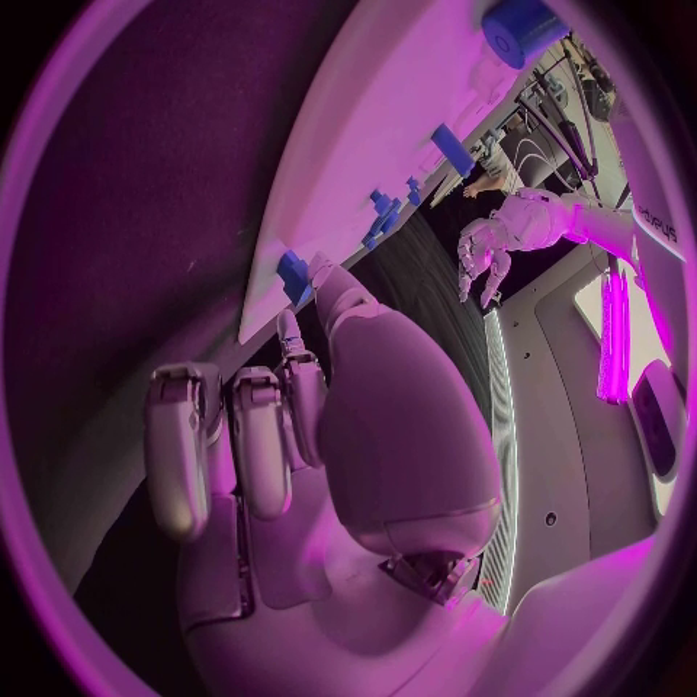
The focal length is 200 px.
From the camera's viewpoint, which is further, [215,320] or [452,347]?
[452,347]

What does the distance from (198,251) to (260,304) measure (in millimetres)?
88

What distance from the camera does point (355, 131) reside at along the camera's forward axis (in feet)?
0.197

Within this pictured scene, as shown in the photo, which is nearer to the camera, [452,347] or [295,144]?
[295,144]

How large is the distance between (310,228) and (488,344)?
9.147ft

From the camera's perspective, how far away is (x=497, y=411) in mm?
1502

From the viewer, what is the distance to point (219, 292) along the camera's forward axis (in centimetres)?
10.5

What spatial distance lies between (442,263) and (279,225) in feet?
7.630

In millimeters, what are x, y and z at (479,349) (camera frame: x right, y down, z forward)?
(1520, 6, 1863)

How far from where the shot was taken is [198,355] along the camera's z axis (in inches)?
4.99

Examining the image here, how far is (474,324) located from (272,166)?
8.176 feet

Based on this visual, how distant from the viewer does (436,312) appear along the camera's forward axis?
139.8 centimetres

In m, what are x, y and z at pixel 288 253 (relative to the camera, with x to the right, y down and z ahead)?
(-0.038, -0.053, 0.127)

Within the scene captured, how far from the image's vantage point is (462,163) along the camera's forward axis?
0.353 feet

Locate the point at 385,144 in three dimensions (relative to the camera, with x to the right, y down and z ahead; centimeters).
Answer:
(2.4, -9.1, 8.5)

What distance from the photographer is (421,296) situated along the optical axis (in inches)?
52.37

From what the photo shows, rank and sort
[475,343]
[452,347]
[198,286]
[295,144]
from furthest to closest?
[475,343] → [452,347] → [198,286] → [295,144]

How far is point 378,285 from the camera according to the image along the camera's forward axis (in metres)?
1.041

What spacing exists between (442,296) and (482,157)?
3.692 feet

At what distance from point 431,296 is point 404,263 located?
33.0 cm

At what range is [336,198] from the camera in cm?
9.6

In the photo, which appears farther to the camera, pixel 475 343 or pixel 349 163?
pixel 475 343

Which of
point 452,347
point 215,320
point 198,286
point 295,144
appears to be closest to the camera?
point 295,144
